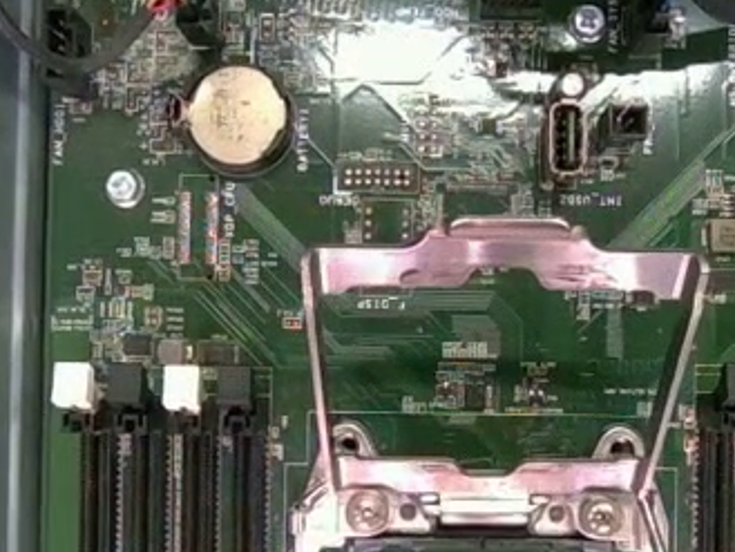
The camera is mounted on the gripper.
**Question:** How far are the cpu cover at x=501, y=244 and pixel x=195, y=385 from each other, in mm?
**Answer:** My estimate is 67 millimeters.

**Question:** Let me know the depth of pixel x=54, y=215. Report lengths in mm.
**Answer:** About 188 millimeters from the camera.

**Question:** Pixel x=380, y=231 and pixel x=427, y=387: distance, in mm?
**Answer:** Looks like 33 millimeters.

**Question:** Report the point-to-point distance between pixel x=463, y=343 and pixel x=380, y=41. Report lengths in mm.
**Answer:** Straight line: 64 millimeters.

**Question:** Which has more distance from the camera: pixel x=195, y=385 or the cpu cover at x=501, y=244?
**Answer:** It would be pixel x=195, y=385.

**Question:** Check: pixel x=463, y=343 nearer than 80 millimeters to camera?
**Answer:** nope

